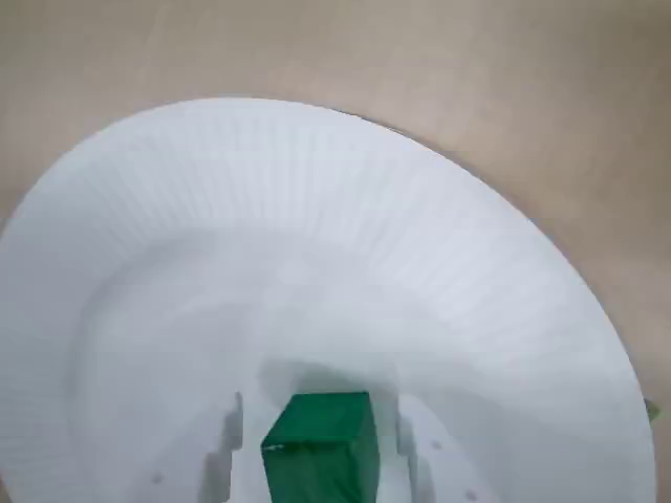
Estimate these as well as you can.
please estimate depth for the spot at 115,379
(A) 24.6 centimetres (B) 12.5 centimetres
B
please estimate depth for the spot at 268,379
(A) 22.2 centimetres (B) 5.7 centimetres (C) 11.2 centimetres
C
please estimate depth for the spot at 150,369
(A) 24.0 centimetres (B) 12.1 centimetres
B
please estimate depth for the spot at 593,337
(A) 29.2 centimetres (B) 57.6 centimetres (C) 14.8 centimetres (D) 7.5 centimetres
D
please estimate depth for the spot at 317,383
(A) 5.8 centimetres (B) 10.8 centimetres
B
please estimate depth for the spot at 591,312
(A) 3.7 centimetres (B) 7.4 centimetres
B
